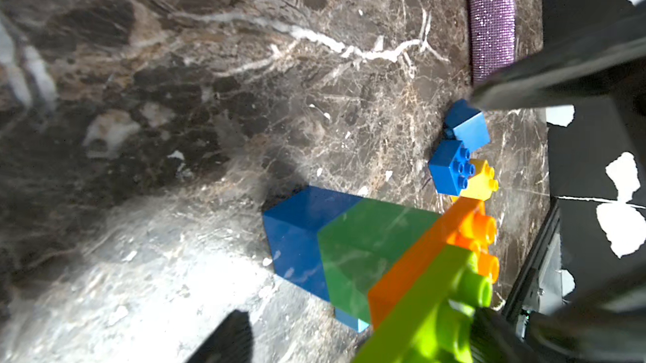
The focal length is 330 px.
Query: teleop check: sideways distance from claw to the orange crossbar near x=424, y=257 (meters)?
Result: It's 0.022 m right.
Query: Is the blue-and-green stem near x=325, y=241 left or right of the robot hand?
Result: Left, judging by the image.
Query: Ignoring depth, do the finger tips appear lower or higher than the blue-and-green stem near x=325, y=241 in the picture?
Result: The finger tips are lower in the picture.
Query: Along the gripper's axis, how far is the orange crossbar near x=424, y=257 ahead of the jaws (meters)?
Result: Still 0.015 m.
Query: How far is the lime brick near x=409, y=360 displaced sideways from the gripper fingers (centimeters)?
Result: 1.2 cm right, more or less.
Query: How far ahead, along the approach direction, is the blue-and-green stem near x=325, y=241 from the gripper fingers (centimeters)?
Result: Approx. 3.6 cm.
